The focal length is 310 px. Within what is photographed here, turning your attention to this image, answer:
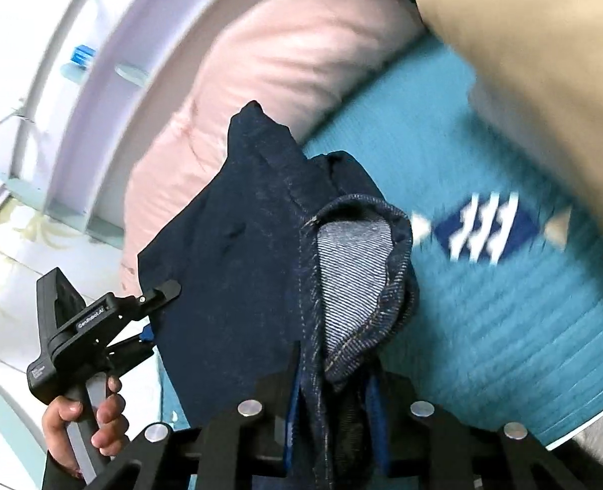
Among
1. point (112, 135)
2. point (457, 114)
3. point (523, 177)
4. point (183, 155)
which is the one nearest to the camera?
point (523, 177)

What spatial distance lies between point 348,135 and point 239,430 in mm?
506

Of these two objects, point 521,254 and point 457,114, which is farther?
point 457,114

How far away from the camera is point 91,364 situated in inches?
8.08

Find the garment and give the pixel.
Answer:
(251,247)

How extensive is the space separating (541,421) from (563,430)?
20 millimetres

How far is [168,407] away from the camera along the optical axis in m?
0.605

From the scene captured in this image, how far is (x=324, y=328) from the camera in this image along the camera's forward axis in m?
0.108

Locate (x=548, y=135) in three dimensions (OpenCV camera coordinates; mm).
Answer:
(159, -78, 146)

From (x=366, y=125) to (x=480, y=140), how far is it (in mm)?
225

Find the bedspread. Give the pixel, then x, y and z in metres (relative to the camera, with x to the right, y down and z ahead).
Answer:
(506,307), at (0.161, 0.047, 0.202)

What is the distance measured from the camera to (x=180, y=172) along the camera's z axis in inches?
24.51

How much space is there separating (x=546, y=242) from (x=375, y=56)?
1.440 feet

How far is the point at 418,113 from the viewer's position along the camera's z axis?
15.23 inches

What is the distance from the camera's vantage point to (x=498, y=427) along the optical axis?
0.162m

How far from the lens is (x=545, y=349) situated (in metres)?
0.163

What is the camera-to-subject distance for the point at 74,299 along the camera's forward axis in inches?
8.12

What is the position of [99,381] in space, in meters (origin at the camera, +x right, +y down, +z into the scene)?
(-0.179, 0.111, 0.206)

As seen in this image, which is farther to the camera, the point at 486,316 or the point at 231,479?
the point at 486,316

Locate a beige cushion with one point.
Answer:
(582, 87)
